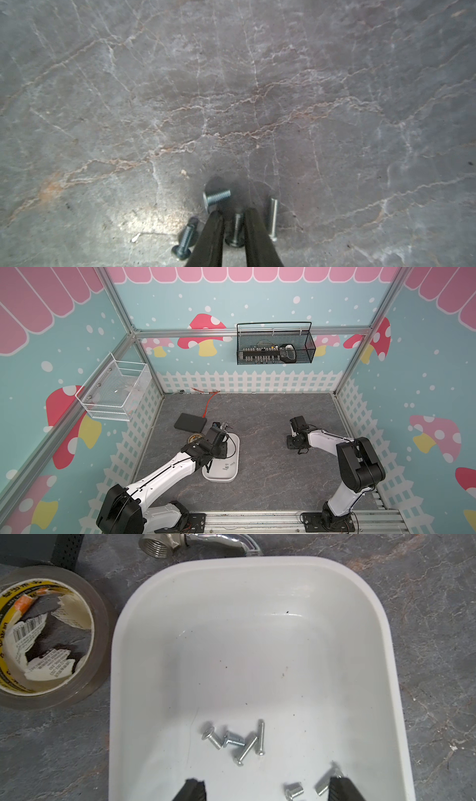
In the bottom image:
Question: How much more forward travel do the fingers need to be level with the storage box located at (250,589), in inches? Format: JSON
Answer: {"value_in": 4.7}

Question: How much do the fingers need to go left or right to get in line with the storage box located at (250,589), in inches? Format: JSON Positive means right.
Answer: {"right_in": -0.3}

